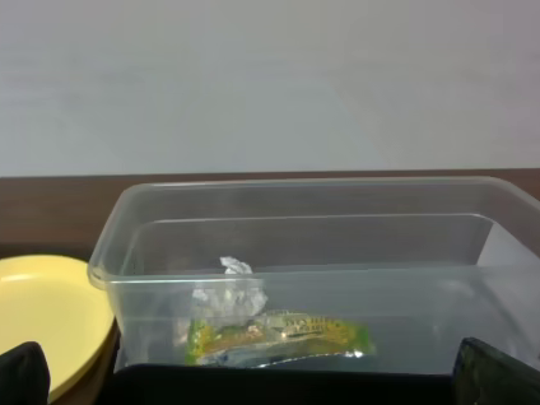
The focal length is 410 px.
What's the range from the camera to the yellow plate located at (21,299)?
Estimated at 36.8 cm.

Measure the sideways offset of the yellow plate located at (21,299) from the jaws.
My estimate is 20.0 cm left.

